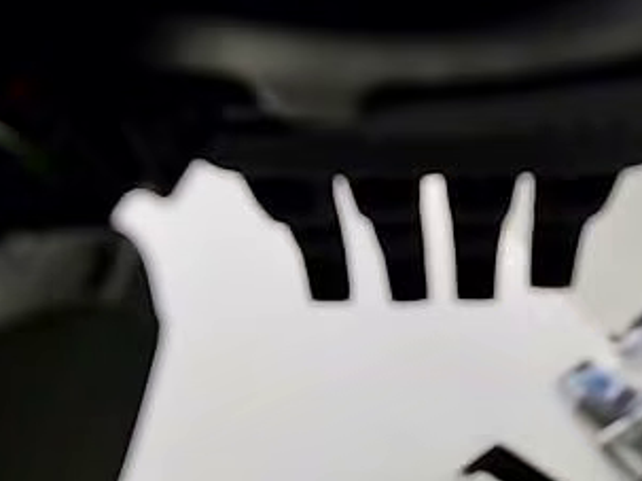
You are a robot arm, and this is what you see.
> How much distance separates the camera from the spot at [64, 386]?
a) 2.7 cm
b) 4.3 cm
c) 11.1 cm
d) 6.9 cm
d) 6.9 cm
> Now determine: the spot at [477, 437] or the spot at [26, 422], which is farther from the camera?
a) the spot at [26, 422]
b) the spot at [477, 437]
b) the spot at [477, 437]
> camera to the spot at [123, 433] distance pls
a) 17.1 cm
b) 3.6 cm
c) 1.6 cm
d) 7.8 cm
d) 7.8 cm
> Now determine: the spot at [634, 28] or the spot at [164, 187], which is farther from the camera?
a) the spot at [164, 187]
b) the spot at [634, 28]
a) the spot at [164, 187]
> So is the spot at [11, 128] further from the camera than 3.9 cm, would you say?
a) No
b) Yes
b) Yes
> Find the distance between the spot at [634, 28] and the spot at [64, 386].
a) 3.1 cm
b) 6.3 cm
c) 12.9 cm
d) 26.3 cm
b) 6.3 cm
